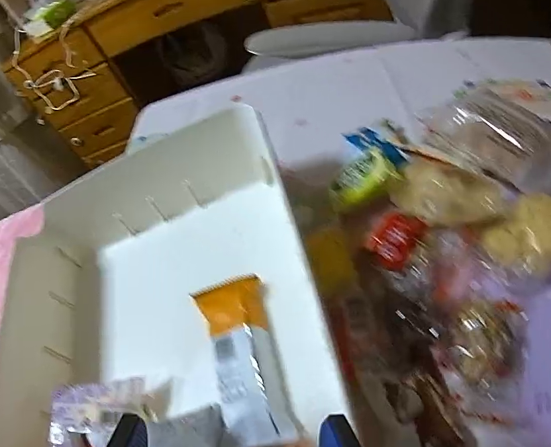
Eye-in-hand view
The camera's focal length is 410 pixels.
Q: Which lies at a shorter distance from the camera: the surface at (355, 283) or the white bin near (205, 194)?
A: The surface at (355, 283) is closer to the camera.
